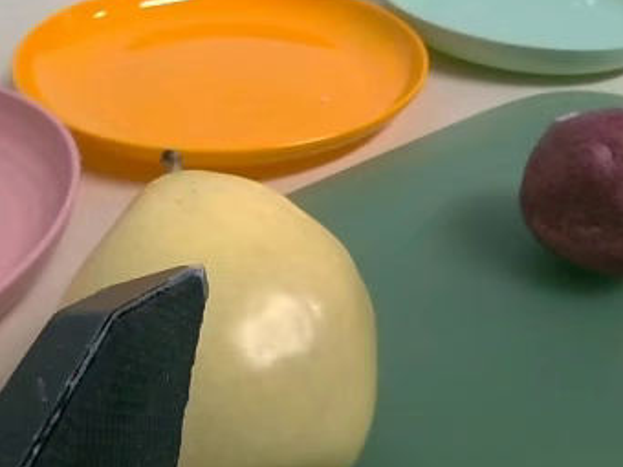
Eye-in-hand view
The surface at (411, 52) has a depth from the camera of 379 millimetres.
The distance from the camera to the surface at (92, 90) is 356 millimetres.
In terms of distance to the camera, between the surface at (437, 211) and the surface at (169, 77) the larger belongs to the surface at (169, 77).
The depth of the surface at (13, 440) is 65 millimetres.
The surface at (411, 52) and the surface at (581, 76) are 97 millimetres apart.
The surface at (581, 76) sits 388 millimetres from the camera.
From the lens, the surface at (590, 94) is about 367 millimetres away.
